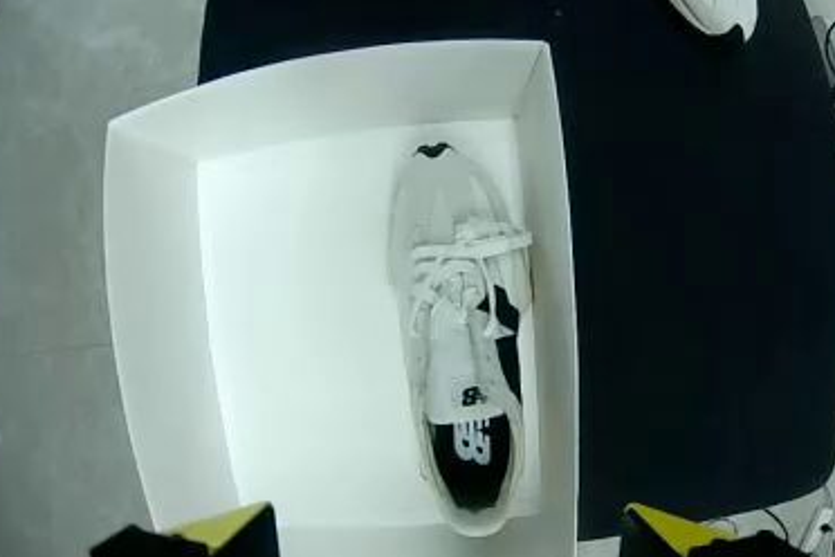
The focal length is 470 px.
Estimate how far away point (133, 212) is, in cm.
28.9
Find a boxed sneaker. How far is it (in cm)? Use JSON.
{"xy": [468, 347], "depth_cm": 31.9}
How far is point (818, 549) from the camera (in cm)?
119.7
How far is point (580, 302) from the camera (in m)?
0.399
